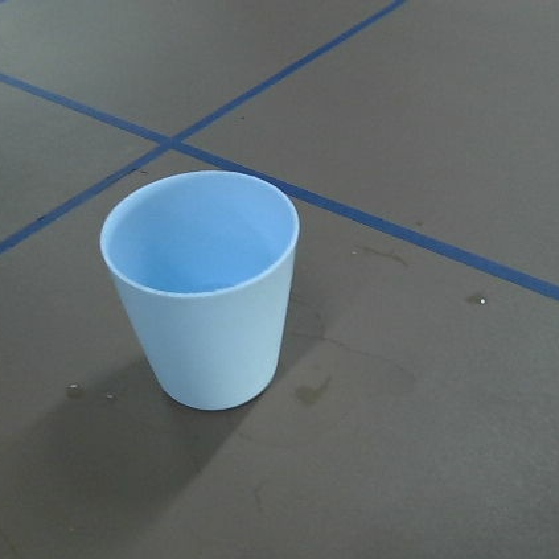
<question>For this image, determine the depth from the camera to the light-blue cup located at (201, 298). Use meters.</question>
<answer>Roughly 0.211 m.</answer>
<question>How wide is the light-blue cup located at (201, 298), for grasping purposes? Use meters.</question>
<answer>Roughly 0.070 m.</answer>
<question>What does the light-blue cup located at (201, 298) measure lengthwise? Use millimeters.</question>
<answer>Roughly 100 mm.</answer>
